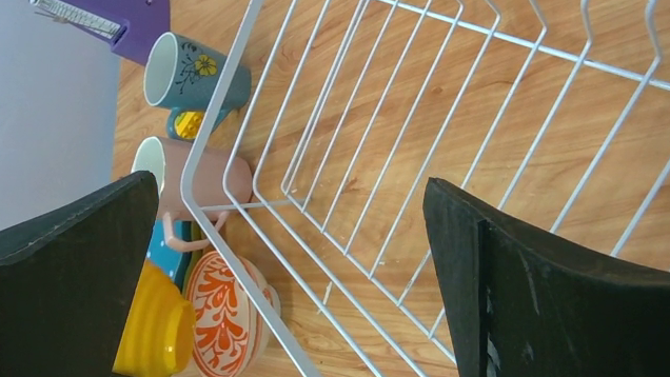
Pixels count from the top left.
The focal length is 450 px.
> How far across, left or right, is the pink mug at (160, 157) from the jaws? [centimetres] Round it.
14 cm left
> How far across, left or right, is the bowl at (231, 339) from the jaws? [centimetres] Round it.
6 cm left
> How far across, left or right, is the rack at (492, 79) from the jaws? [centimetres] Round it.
13 cm right
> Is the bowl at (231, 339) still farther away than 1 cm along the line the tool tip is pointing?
yes
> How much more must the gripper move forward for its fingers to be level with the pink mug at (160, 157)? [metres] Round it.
0.18 m
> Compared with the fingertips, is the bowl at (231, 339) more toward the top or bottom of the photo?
bottom
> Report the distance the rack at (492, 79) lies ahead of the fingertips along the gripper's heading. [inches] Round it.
6 in
